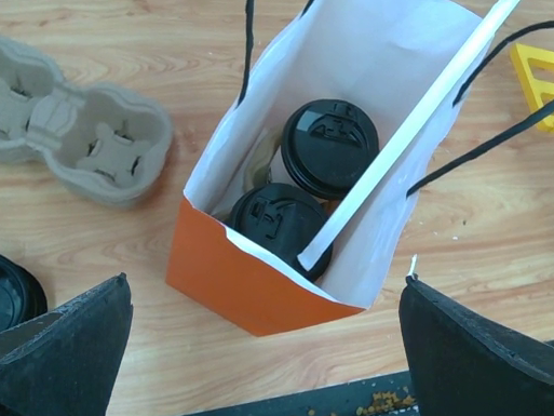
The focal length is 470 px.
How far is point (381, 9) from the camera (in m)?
0.31
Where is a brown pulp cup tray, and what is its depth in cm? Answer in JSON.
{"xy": [2, 103], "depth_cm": 45.2}
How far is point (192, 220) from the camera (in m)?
0.24
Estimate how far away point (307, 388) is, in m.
0.48
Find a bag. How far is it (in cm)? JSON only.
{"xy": [383, 51], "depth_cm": 34.7}
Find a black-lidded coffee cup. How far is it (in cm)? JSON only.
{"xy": [329, 143], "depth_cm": 39.3}
